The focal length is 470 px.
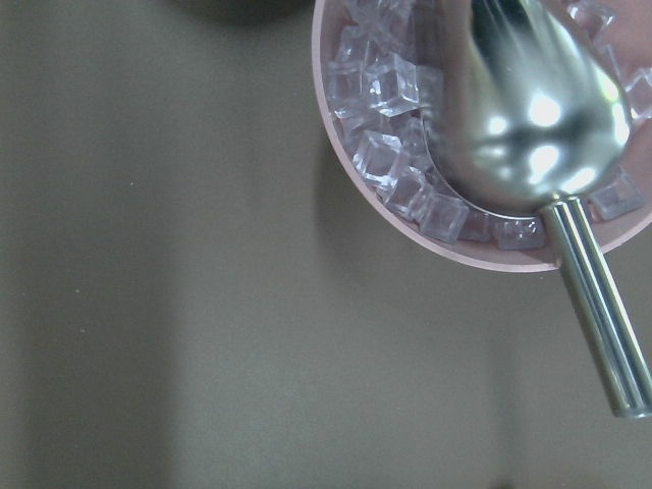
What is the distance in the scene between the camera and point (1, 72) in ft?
0.93

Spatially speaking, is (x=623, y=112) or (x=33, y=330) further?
(x=33, y=330)

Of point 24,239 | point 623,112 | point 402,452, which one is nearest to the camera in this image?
point 623,112

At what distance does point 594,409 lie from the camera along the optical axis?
33.6 cm

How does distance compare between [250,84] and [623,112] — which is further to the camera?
[250,84]

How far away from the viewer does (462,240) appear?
0.822ft

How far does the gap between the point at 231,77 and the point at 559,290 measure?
0.26 meters

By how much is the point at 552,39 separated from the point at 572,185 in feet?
0.23

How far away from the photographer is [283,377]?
31.2 cm

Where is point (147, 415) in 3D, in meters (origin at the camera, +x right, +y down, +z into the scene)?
(-0.116, 0.111, 0.305)

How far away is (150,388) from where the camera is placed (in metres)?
0.30

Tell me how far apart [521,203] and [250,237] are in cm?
16.4

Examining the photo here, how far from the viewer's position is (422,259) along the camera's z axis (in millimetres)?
318

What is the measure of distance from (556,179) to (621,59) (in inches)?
4.00

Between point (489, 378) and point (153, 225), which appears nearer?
point (153, 225)

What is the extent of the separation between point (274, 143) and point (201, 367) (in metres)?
0.15

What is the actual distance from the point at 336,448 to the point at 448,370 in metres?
0.09

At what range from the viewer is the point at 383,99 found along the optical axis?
24.6 cm

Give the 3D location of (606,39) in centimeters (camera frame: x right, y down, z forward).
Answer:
(15.6, -11.4, 26.2)

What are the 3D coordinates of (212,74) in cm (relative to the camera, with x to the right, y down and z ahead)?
(-7.2, -10.6, 29.7)

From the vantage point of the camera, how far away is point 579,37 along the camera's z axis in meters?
0.23

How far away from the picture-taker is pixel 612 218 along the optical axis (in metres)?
0.24

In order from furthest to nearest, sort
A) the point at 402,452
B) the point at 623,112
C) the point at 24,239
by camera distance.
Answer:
the point at 402,452, the point at 24,239, the point at 623,112
